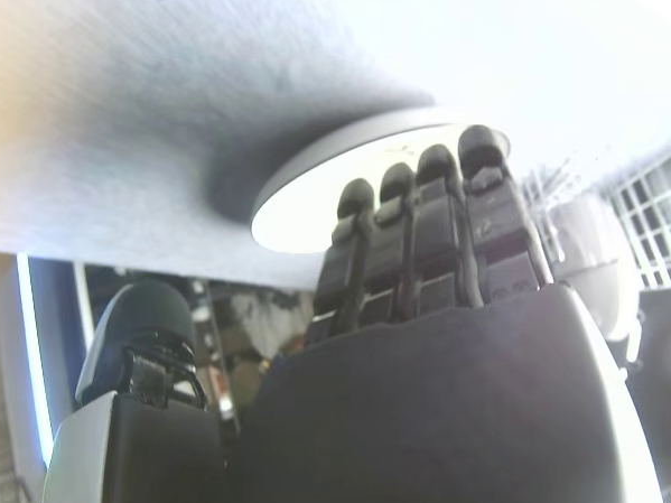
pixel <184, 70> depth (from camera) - 15.0 centimeters
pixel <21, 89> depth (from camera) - 13.7 centimeters
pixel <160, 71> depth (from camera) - 14.7 centimeters
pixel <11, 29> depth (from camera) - 11.7 centimeters
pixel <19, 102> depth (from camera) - 14.2 centimeters
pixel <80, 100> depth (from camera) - 14.9 centimeters
